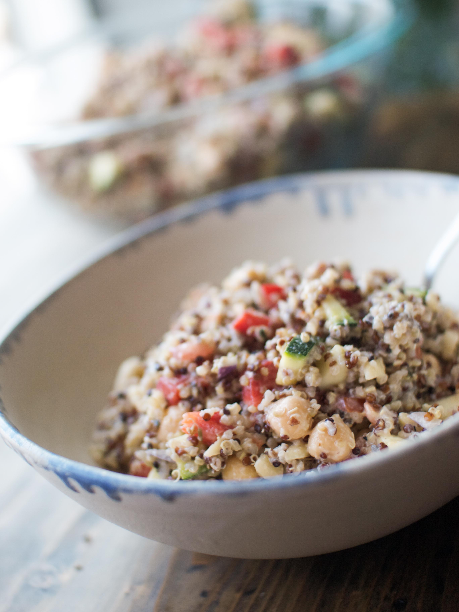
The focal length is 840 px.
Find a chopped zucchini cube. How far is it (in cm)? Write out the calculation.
Location: (294, 360)
Edges: (281, 384), (311, 338)
Span in pixels = sqrt((311 - 281)**2 + (384 - 338)**2) = 55 px
Actual span ~ 1.3 cm
Distance = focal length * actual span / span in pixels = 840 * 1.3 / 55 = 19.9 cm
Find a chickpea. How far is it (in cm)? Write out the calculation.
Location: (290, 417)
Edges: (266, 417), (313, 417)
Span in pixels = 313 - 266 = 47 px
Actual span ~ 1.1 cm
Distance = focal length * actual span / span in pixels = 840 * 1.1 / 47 = 19.7 cm
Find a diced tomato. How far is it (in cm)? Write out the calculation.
Location: (204, 426)
Edges: (182, 420), (229, 428)
Span in pixels = sqrt((229 - 182)**2 + (428 - 420)**2) = 48 px
Actual span ~ 1.2 cm
Distance = focal length * actual span / span in pixels = 840 * 1.2 / 48 = 21.0 cm
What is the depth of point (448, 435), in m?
0.164
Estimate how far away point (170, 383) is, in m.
0.222
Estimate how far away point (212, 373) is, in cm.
21.7
